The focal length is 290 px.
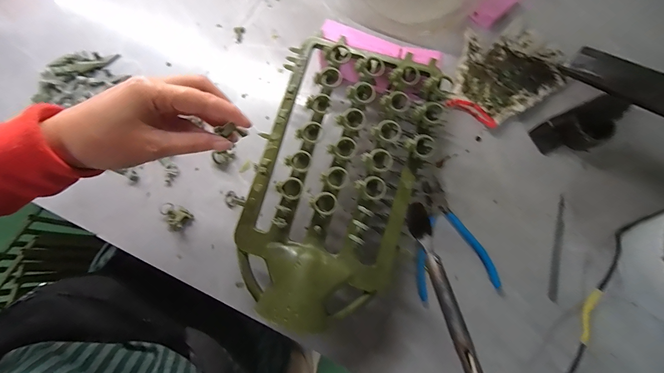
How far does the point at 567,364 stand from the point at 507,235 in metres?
0.152

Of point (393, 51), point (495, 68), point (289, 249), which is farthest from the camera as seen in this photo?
point (495, 68)

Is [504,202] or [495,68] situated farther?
[495,68]

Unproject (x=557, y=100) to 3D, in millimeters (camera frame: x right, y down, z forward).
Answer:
(344, -130, 447)

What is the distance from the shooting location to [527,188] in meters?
0.409

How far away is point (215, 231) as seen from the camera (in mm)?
380

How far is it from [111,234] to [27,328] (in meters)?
0.120

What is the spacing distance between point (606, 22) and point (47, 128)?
0.749 metres

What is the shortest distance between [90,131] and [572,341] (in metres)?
0.524

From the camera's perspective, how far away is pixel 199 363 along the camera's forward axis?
1.201 ft

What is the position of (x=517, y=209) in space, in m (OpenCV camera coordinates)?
(0.253, 0.032, 0.400)

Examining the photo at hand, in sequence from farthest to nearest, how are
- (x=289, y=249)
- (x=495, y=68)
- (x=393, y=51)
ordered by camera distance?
(x=495, y=68) > (x=393, y=51) > (x=289, y=249)

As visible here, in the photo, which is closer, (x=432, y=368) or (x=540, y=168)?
(x=432, y=368)

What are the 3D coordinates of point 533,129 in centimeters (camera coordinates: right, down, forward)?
(28.7, -8.2, 41.9)

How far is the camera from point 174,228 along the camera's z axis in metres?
0.379

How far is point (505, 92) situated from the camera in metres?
0.439

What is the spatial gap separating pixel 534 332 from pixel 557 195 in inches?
7.27

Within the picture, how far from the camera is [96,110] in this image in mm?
224

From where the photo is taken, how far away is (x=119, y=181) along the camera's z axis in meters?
0.396

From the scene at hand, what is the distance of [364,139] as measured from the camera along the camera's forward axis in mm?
375

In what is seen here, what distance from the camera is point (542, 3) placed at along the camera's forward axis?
0.487 metres

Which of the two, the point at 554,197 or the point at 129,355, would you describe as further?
the point at 554,197

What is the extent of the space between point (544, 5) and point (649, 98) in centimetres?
24.9
